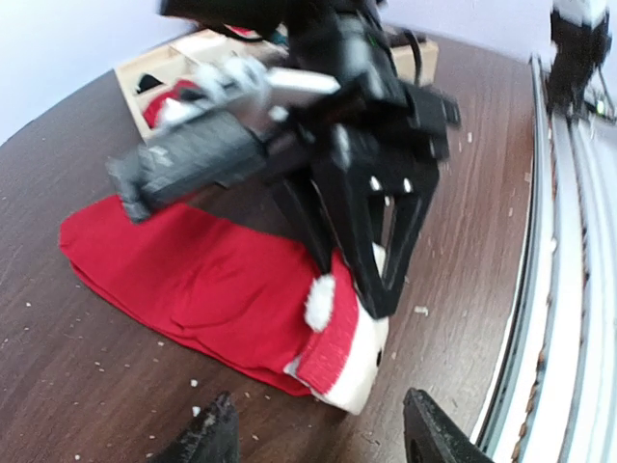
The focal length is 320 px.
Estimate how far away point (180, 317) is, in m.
0.17
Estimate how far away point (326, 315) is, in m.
0.14
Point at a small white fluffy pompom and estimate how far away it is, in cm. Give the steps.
Position in the image: (320, 304)
Edge pixels: (315, 331), (325, 275)
Span in the image = sqrt((325 - 315)**2 + (331 - 275)**2) = 57 px
Real span ~ 2.5 cm
Distance = focal length * real span / span in the image = 320 * 2.5 / 57 = 14.0 cm
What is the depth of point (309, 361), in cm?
12.7
